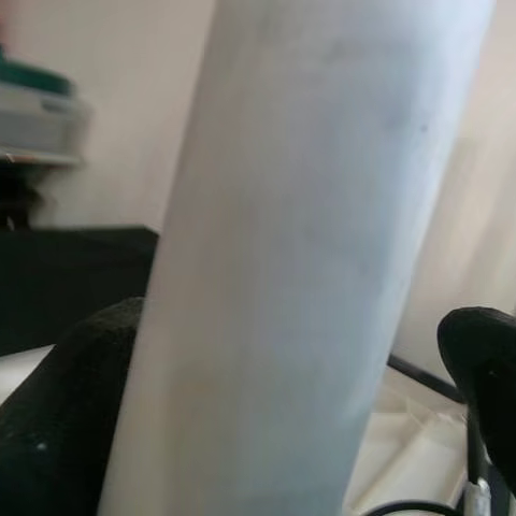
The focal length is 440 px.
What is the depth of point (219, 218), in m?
0.055
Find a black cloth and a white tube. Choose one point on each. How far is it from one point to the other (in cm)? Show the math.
Black cloth: at (63, 398), depth ≈ 6.2 cm
White tube: at (329, 102), depth ≈ 5.1 cm
Difference across the image ≈ 5.4 cm
Depth difference = 6.2 − 5.1 = 1.1 cm
Straight-line distance = √(difference across the image² + depth difference²) = √(5.4² + 1.1²) = 5.5 cm
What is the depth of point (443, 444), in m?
0.470
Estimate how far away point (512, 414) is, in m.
0.073
